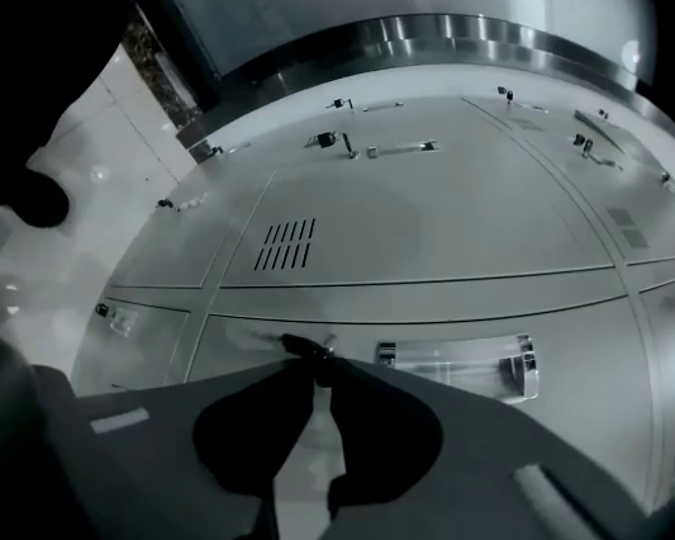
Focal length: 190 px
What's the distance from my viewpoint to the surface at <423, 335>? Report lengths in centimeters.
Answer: Roughly 13.2cm
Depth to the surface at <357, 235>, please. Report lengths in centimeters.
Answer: Roughly 19.5cm
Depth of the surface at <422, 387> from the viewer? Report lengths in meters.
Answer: Roughly 0.066m
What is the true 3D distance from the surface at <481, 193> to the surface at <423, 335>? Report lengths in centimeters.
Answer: Roughly 17.9cm
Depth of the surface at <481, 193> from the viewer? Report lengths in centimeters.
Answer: Roughly 18.5cm
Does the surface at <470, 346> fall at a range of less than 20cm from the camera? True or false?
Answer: True
